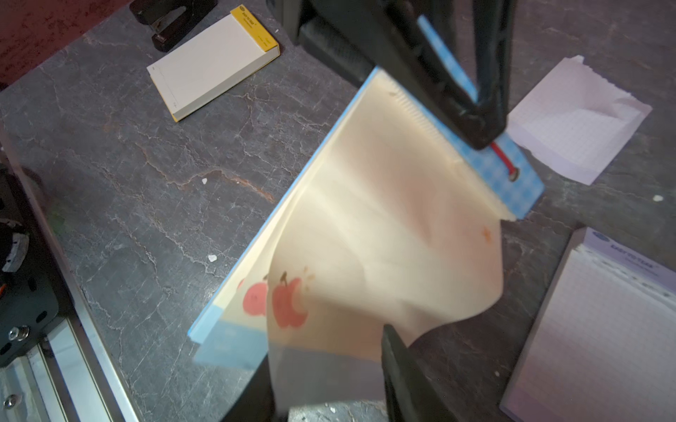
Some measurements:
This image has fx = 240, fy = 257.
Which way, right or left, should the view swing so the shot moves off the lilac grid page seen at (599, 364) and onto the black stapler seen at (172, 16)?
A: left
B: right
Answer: A
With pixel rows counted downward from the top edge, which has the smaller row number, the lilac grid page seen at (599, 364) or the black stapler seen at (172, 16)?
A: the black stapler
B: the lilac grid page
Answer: A
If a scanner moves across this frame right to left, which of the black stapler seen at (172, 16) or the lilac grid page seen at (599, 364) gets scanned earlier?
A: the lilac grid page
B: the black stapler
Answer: A
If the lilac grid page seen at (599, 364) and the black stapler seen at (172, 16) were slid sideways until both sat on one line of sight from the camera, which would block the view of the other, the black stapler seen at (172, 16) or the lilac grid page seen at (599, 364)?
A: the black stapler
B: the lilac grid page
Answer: B
